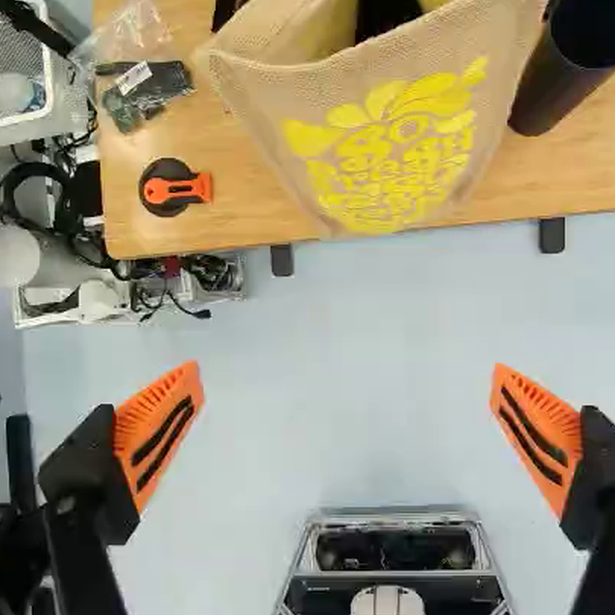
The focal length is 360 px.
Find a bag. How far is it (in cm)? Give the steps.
Pixel: (380, 129)
Edges: (233, 16), (507, 116)
Apparent size = sqrt((507 - 233)^2 + (116 - 16)^2) = 292 px
Real size ≈ 22.3 cm
Distance from the camera = focal length * real size / apparent size = 360 * 22.3 / 292 = 27.5 cm
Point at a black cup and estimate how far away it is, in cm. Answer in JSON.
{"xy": [596, 28], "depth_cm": 37.3}
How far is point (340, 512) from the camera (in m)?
1.22
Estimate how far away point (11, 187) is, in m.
0.76
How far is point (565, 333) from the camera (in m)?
1.14
